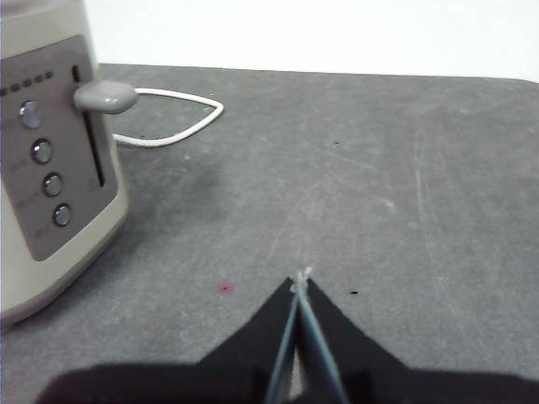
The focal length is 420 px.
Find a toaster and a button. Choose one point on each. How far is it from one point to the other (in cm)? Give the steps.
Toaster: pixel (65, 202), depth ≈ 24.7 cm
Button: pixel (30, 112), depth ≈ 21.3 cm
Difference across the image ≈ 4.6 cm
Depth difference = 24.7 - 21.3 = 3.4 cm
Distance = sqrt(difference across the image^2 + depth difference^2) = sqrt(4.6^2 + 3.4^2) = 5.7 cm
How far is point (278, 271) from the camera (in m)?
0.305
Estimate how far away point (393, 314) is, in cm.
27.5
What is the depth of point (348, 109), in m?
0.579
